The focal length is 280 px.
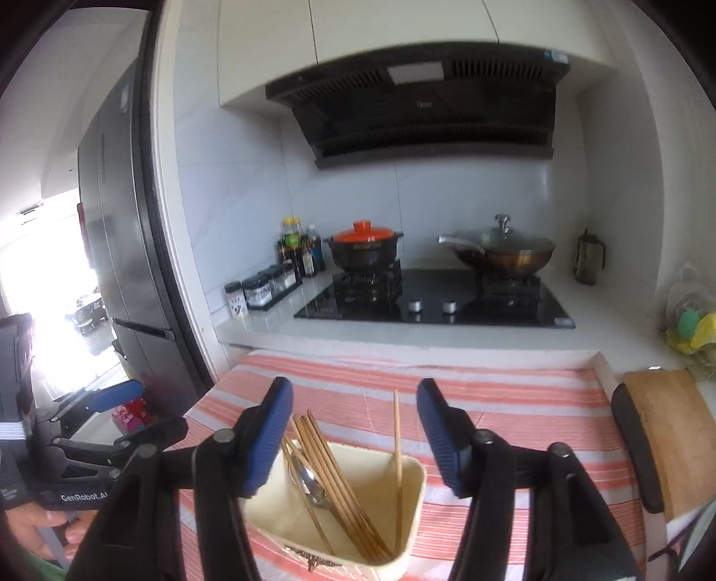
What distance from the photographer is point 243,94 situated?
2.079 feet

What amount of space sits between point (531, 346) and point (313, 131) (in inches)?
37.08

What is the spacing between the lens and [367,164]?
38.43 inches

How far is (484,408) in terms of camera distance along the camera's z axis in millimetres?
433

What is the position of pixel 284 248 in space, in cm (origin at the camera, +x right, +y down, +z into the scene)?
(-27.4, -24.1, 105.4)

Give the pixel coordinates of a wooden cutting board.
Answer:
(671,429)

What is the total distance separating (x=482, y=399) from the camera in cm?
45.4

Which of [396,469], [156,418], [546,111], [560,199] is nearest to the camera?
[396,469]

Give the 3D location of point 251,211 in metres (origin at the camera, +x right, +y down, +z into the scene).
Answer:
(-0.371, -0.358, 0.914)

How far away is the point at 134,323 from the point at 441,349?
121.2 centimetres

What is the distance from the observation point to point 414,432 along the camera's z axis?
16.47 inches

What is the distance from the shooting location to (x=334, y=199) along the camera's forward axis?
1.08m

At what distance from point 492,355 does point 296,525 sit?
0.47m

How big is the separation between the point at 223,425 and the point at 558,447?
1.790ft

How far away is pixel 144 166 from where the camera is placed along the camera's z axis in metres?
0.53

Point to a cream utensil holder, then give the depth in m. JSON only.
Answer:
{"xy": [264, 514], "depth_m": 0.232}

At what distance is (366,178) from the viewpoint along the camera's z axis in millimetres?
1000

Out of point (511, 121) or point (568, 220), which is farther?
point (568, 220)

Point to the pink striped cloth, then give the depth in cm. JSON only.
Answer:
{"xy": [515, 402], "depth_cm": 42.3}

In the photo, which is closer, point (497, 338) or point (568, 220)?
point (497, 338)
